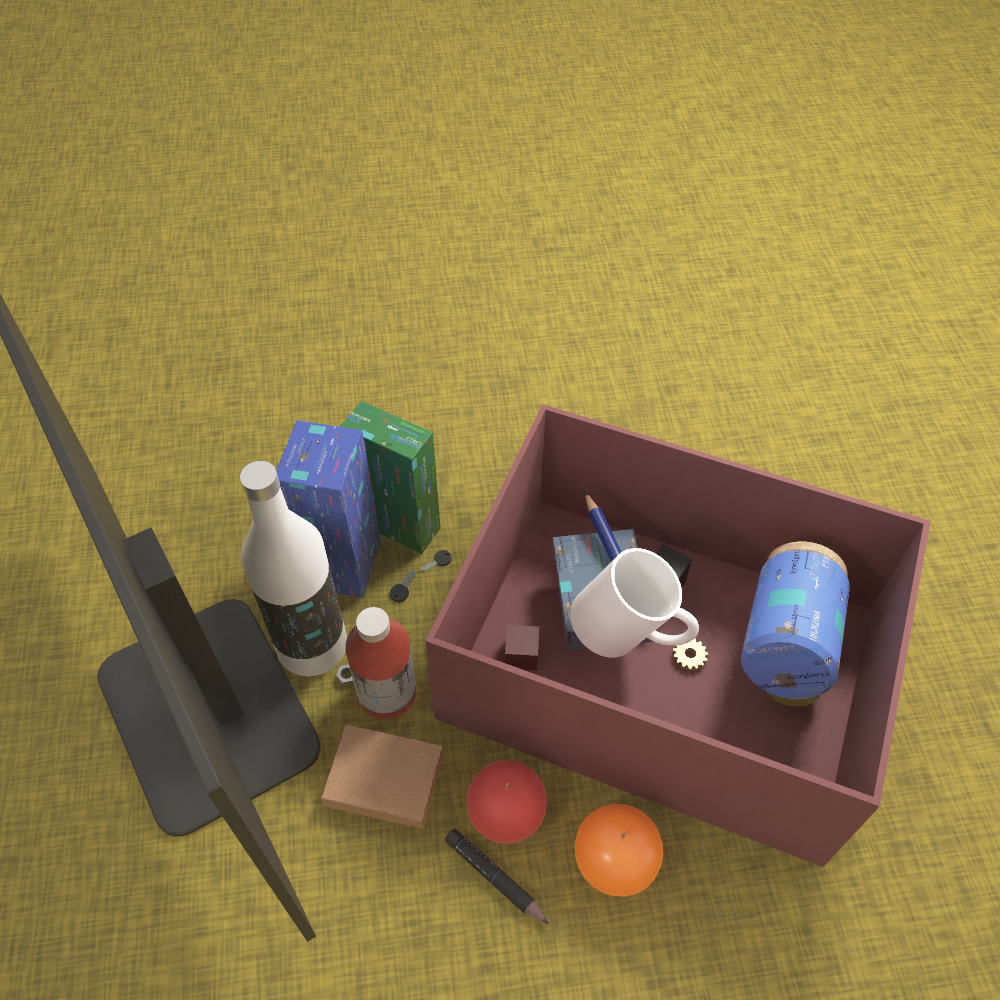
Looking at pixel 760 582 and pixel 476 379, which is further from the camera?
pixel 476 379

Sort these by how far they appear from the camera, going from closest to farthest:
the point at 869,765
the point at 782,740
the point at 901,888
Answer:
the point at 869,765
the point at 901,888
the point at 782,740

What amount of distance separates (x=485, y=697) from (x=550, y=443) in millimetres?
298

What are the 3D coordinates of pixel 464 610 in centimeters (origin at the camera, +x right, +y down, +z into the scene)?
(-3.5, 10.8, 97.6)

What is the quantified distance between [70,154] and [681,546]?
45.38 inches

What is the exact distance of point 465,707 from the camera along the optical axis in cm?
97.3

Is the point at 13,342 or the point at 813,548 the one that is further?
the point at 813,548

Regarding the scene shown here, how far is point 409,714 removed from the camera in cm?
103.0

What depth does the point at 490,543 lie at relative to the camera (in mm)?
994

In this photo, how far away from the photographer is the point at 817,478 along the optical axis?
3.968ft

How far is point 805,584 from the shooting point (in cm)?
95.1

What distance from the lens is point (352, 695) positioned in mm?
1042

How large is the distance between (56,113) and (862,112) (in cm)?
132.6

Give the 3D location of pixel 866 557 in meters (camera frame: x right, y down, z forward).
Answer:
(0.379, 0.060, 1.036)

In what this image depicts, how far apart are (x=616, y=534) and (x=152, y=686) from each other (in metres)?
0.51

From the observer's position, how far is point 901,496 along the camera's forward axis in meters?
1.19

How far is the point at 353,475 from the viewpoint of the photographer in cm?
98.4
